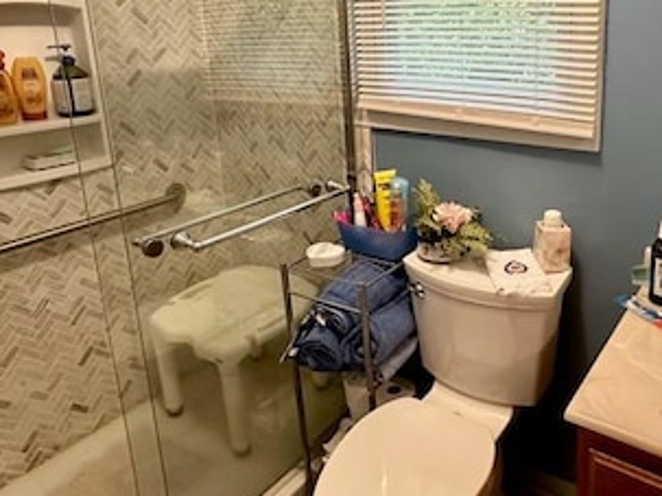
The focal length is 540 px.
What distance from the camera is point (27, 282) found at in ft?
6.52

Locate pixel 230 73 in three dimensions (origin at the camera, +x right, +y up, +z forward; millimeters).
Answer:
(-322, 601, 1840)

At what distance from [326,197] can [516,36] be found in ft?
2.78

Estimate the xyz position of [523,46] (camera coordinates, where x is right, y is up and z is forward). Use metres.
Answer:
(0.51, 0.53, 1.30)

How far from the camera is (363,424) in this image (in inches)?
58.4

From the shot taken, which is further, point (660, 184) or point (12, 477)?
point (12, 477)

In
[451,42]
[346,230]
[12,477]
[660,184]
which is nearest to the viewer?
[660,184]

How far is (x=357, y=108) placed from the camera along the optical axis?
1.76m

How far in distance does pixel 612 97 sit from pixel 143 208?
128 centimetres

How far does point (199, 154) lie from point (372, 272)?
646 mm

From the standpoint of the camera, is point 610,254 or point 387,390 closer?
point 610,254

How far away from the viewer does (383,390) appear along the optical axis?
1770 millimetres

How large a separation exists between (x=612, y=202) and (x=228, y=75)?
50.6 inches

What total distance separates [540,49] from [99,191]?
132 cm

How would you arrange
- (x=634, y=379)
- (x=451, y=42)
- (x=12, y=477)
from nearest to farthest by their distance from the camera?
(x=634, y=379) → (x=451, y=42) → (x=12, y=477)

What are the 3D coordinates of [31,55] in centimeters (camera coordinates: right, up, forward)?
(-91, 62, 182)

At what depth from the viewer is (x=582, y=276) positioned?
1426 mm

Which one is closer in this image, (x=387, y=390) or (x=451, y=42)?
(x=451, y=42)

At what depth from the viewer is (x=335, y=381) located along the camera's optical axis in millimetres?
2065

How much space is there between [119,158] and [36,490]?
45.9 inches

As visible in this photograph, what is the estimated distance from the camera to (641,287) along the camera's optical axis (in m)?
1.22

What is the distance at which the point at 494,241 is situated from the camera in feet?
5.17

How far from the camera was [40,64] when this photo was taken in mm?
1820
